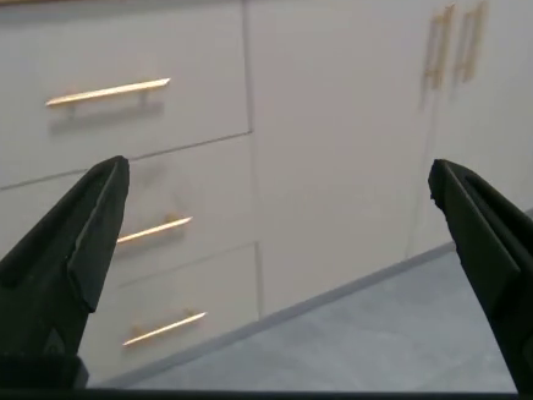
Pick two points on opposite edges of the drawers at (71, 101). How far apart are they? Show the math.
Actual span ≈ 20.7 cm
Edge pixels: (63, 3), (77, 169)
Apparent span = √((77 − 63)² + (169 − 3)²) = 167 px
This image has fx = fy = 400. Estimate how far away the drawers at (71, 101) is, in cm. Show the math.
Distance from the camera = focal length × actual span / apparent span = 400 × 20.7 / 167 = 49.6 cm
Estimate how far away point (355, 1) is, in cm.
60.1
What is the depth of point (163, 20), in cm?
49.5
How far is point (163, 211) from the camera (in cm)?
63.4
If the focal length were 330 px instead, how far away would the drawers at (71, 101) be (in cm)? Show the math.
Distance from the camera = focal length × actual span / apparent span = 330 × 20.7 / 167 = 40.9 cm
